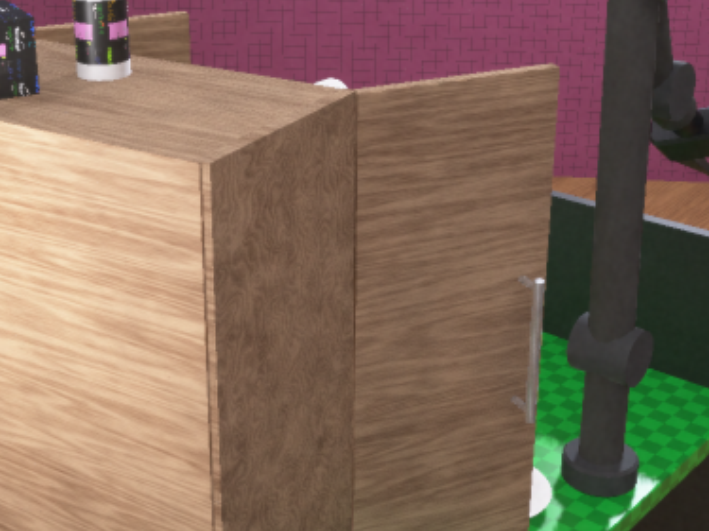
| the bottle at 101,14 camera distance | 114.1 cm |
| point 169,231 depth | 99.7 cm |
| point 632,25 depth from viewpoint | 134.1 cm |
